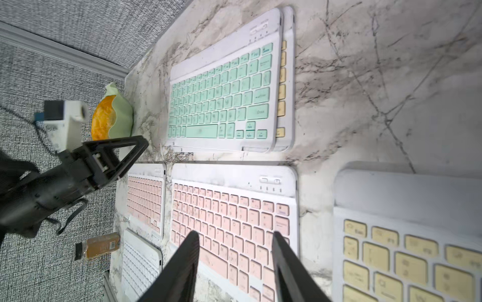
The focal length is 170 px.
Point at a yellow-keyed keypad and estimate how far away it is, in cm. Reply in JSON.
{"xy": [410, 266], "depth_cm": 11.0}
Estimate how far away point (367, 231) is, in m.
0.128
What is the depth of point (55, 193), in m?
0.233
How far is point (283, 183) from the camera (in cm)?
17.6
